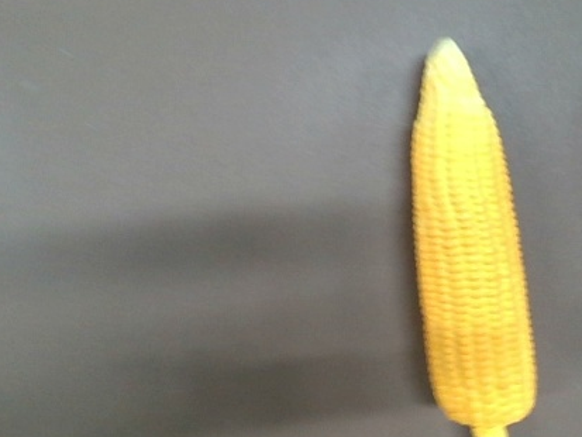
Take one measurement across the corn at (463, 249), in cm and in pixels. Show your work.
Real size ≈ 4.8 cm
Edges: (416, 255), (519, 243)
Apparent size = sqrt((519 - 416)^2 + (255 - 243)^2) = 104 px
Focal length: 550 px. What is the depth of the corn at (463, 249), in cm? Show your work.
Distance = focal length * real size / apparent size = 550 * 4.8 / 104 = 25.4 cm
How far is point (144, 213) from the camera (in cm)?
26.9
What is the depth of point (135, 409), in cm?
28.6
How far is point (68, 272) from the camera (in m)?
0.273
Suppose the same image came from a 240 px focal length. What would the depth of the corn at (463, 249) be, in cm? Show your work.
Distance = focal length * real size / apparent size = 240 * 4.8 / 104 = 11.1 cm
